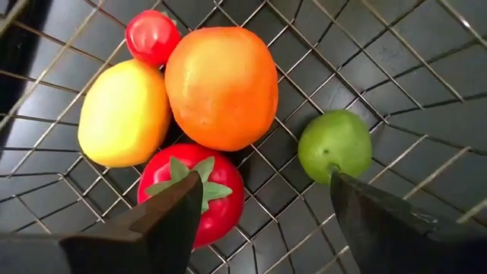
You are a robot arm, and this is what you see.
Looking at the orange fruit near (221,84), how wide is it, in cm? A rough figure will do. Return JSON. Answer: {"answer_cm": 7}
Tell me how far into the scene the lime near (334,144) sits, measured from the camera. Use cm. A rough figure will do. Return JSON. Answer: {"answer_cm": 15}
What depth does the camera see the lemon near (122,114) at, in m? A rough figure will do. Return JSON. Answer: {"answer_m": 0.15}
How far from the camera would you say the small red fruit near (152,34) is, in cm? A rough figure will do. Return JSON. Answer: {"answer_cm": 15}
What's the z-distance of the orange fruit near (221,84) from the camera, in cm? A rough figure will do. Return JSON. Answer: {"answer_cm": 13}
